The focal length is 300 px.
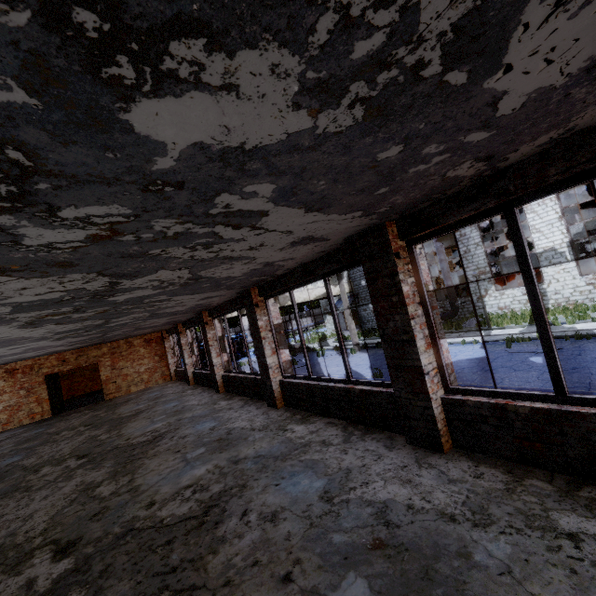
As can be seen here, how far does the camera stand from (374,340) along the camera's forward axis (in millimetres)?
23906

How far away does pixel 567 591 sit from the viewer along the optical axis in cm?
201

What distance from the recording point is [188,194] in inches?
79.7

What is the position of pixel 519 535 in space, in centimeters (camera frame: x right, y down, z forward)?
(187, 200, 251)

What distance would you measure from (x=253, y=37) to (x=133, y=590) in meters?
4.42

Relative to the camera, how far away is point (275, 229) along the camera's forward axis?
10.8ft

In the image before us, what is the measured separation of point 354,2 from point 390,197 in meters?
2.28

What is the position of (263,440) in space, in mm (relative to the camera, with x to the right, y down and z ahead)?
(-686, 2790, 5855)

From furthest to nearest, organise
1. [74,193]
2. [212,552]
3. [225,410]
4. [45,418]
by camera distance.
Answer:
[45,418] → [225,410] → [212,552] → [74,193]

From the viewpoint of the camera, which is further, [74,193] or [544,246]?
[544,246]

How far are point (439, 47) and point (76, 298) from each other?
5.01 metres

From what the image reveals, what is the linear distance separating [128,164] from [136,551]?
4.22 meters

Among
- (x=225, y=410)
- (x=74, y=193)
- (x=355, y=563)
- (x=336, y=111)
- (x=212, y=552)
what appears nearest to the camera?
(x=336, y=111)

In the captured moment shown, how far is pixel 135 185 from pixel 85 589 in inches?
160

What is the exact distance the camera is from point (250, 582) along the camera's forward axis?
2672 millimetres

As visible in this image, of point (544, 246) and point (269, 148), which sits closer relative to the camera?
point (269, 148)

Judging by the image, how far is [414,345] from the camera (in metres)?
4.03

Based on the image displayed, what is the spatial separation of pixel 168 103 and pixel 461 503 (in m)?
4.03

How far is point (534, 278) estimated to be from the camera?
10.2 feet

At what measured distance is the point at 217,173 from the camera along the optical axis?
1.85 meters

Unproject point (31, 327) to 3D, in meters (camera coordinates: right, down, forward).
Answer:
(-5.26, 0.58, 5.88)

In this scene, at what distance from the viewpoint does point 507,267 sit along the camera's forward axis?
3534 cm

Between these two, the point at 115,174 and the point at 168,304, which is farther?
the point at 168,304
